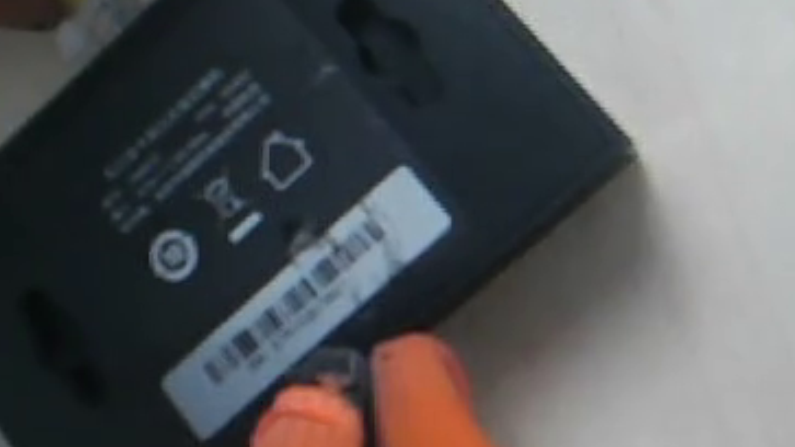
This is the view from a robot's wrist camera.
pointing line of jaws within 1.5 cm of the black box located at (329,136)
No.
